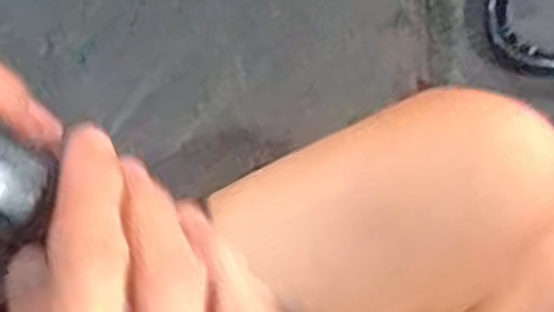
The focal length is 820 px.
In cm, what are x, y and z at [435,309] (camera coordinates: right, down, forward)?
(7.0, 6.8, 37.1)

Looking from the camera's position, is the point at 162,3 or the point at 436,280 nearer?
the point at 436,280

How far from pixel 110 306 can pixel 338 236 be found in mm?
177

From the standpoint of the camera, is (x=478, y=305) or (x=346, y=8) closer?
(x=478, y=305)

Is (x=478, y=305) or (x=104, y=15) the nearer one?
(x=478, y=305)

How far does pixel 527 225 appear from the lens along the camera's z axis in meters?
0.363

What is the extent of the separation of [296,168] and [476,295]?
0.323 feet

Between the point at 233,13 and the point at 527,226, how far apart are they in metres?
0.313

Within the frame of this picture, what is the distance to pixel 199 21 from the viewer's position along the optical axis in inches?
23.98

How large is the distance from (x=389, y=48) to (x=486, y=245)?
0.904ft

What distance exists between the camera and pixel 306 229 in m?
0.370

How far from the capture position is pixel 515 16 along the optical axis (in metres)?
0.609

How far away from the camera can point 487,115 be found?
1.223ft

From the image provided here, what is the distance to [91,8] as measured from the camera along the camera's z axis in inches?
24.16

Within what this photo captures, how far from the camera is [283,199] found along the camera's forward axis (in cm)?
37.8

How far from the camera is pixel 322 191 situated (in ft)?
1.231

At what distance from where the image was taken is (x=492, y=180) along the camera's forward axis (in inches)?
14.24

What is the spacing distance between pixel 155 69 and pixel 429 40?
0.207 meters

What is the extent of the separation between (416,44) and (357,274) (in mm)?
294

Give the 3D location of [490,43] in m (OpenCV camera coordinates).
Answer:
(0.159, -0.084, 0.612)

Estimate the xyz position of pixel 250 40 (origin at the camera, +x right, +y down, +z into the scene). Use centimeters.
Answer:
(-2.0, -8.5, 60.1)
